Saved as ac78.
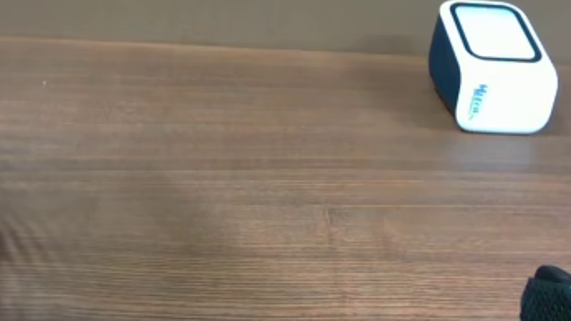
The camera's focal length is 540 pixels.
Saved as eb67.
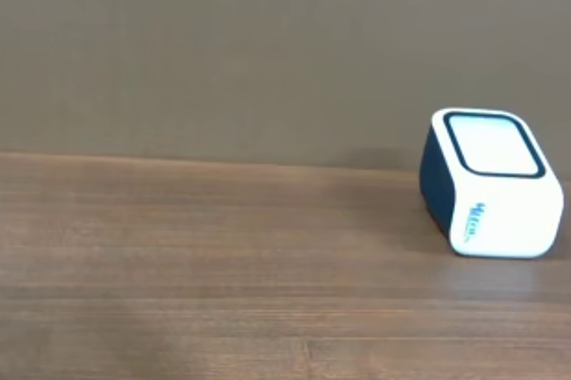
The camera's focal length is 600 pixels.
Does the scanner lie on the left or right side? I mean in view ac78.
right

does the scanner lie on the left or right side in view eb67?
right

